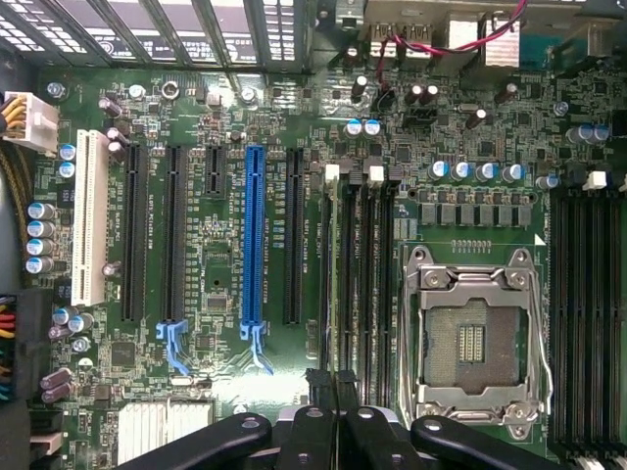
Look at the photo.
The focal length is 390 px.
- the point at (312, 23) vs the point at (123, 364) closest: The point at (312, 23).
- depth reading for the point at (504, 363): 20.5 centimeters.
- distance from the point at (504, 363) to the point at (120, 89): 25.1 centimeters.
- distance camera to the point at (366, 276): 20.4 centimeters.
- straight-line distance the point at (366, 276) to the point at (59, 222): 16.3 centimeters.
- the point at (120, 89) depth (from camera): 20.3 centimeters.
